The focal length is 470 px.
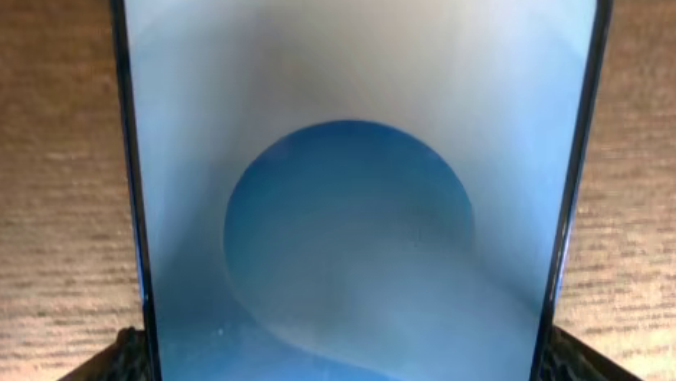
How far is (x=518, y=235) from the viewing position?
7.9 cm

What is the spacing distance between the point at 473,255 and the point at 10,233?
8.7 centimetres

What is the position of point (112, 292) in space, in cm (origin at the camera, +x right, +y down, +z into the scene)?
(-4.5, 2.1, 9.5)

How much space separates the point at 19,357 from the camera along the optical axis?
0.100m

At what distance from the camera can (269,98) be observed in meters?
0.073

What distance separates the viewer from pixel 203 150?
0.074m

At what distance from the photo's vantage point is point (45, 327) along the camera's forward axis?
97 mm

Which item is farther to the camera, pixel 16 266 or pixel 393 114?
pixel 16 266

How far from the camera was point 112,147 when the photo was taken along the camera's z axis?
0.279ft

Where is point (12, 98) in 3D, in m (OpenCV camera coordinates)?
(-0.057, -0.016, 0.083)

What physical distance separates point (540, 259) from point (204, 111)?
61mm

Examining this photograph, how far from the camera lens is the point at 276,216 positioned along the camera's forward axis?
7.7cm

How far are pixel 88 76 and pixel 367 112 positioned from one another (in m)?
0.049

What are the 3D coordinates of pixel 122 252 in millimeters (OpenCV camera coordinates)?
(-42, 12, 92)

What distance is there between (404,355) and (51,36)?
82 millimetres

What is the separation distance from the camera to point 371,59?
7.1cm

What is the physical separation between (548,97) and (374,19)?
3.0 centimetres

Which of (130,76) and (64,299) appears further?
(64,299)

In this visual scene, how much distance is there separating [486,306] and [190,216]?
0.053 meters

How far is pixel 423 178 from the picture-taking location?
2.98 inches
